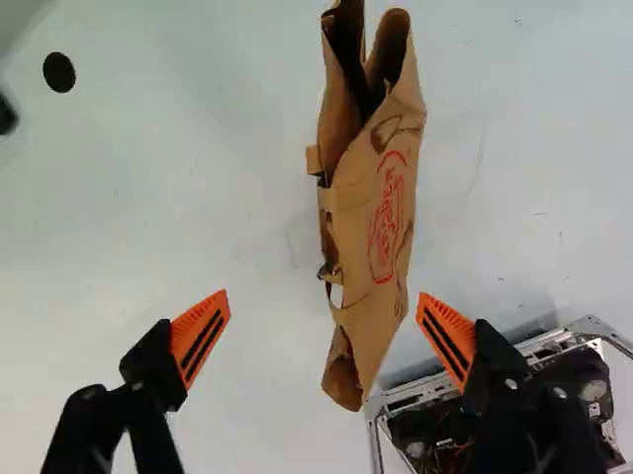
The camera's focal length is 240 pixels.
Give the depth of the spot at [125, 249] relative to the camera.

Around 55.3cm.

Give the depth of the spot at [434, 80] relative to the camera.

Around 42.9cm.

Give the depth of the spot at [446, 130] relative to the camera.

Around 45.5cm.

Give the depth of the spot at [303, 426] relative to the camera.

Around 71.2cm.

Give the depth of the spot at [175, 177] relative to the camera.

Around 49.8cm.

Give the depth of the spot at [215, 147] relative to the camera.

Around 47.7cm.

